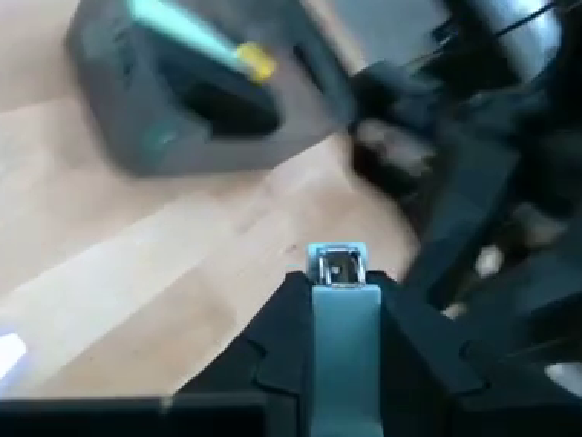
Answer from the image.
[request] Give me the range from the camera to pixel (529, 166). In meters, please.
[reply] Around 0.172 m.
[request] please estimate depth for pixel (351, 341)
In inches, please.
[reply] 3.6 in or so.
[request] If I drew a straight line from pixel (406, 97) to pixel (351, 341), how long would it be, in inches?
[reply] Close to 5.0 in.
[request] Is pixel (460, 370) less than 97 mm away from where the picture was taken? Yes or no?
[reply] Yes.
